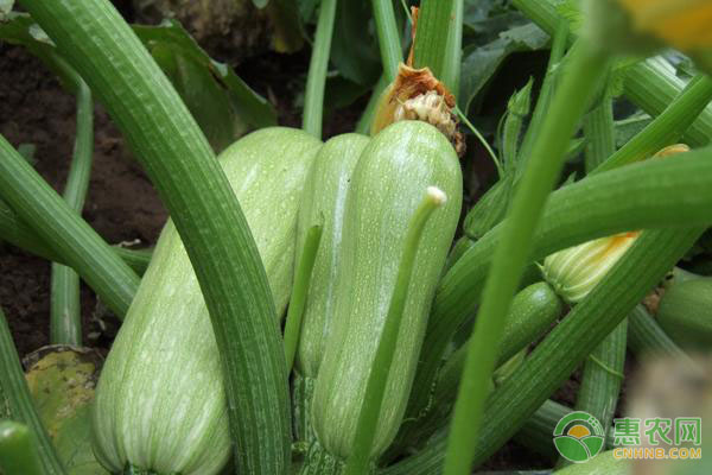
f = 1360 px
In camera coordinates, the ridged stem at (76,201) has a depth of 98.2 cm.
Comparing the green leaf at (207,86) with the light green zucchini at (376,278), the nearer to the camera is the light green zucchini.
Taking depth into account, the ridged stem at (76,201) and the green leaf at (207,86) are 14.2 cm apart.
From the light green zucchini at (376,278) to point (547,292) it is 10.9 cm.
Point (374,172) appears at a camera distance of 79.6 cm.
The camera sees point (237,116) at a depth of 108.5 cm.
